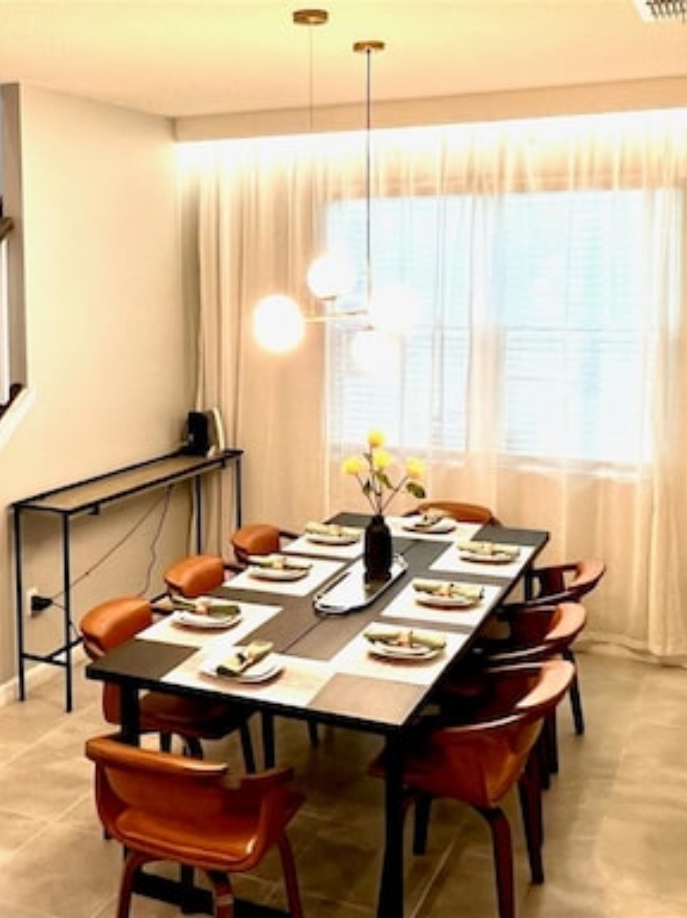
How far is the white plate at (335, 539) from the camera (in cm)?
493.8
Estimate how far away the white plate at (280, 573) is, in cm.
439.6
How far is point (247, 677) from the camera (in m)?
3.369
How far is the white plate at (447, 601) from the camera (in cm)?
397.9
